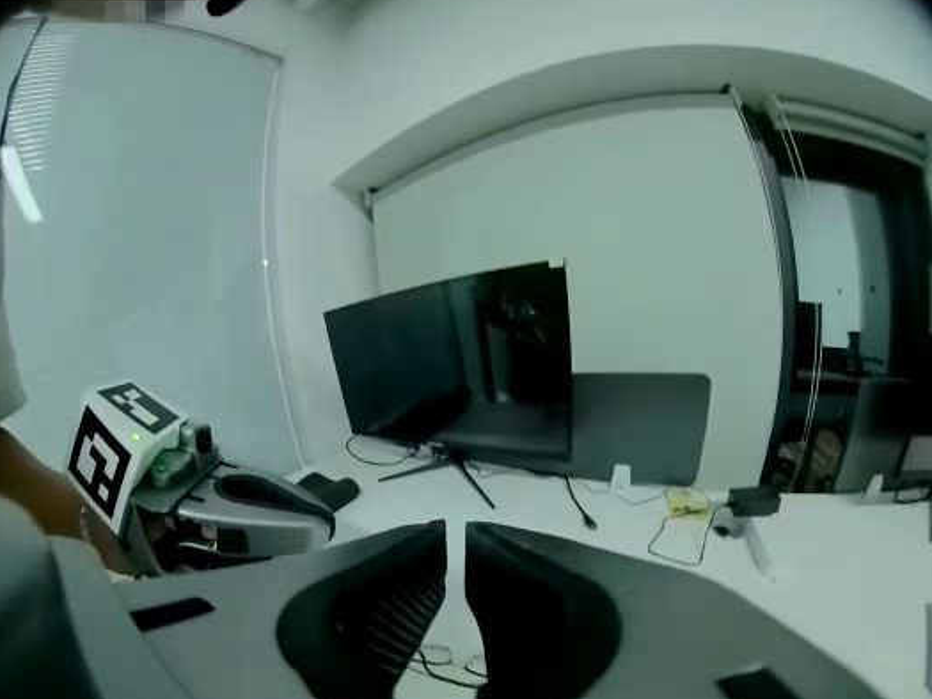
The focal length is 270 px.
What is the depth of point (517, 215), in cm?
72.1
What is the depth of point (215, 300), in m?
0.65
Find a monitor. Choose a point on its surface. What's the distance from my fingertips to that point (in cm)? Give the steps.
Where the fingertips would meet: at (435, 515), depth: about 10.7 cm
Monitor: at (462, 364), depth: about 55.8 cm
Forward = object depth - fingertip depth = 55.8 - 10.7 = 45.1 cm
Right of the fingertips: about 2.8 cm
Down from the fingertips: about -10.3 cm
Total distance = sqrt(forward^2 + right^2 + down^2) = sqrt(45.1^2 + 2.8^2 + (-10.3)^2) = 46.3 cm
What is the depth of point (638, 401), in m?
0.48
